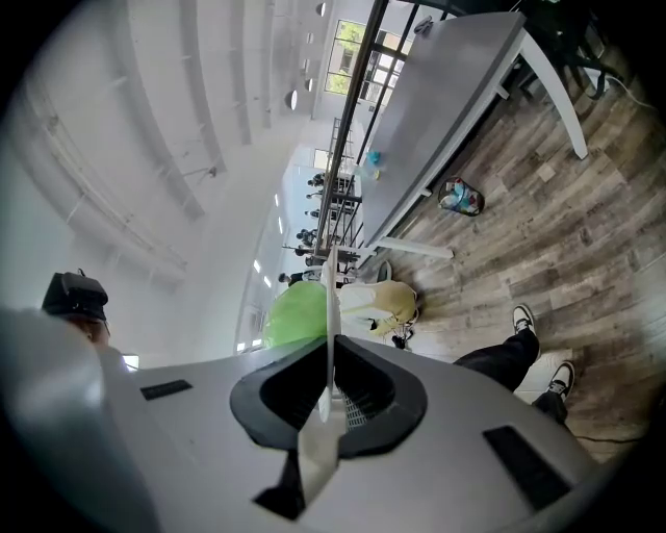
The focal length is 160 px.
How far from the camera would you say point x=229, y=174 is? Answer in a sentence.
The camera is separated from point x=229, y=174 by 305cm.
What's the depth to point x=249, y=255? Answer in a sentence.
The estimated depth of point x=249, y=255 from the camera is 287cm.
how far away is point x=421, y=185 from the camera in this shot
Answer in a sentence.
Point x=421, y=185 appears at a camera distance of 47cm.
